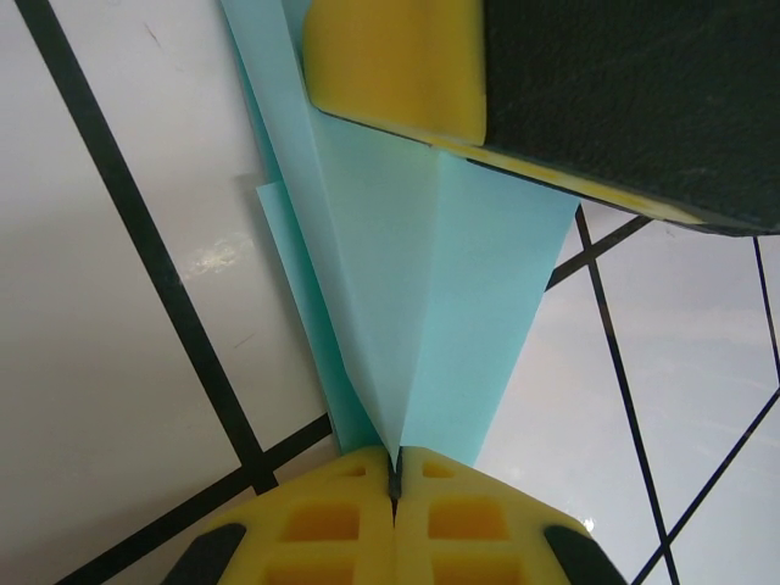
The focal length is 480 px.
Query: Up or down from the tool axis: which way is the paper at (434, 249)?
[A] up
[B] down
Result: [A] up
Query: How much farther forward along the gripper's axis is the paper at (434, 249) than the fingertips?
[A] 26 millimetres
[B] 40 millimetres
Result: [A] 26 millimetres
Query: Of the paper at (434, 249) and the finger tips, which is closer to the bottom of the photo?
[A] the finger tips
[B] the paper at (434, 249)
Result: [A] the finger tips
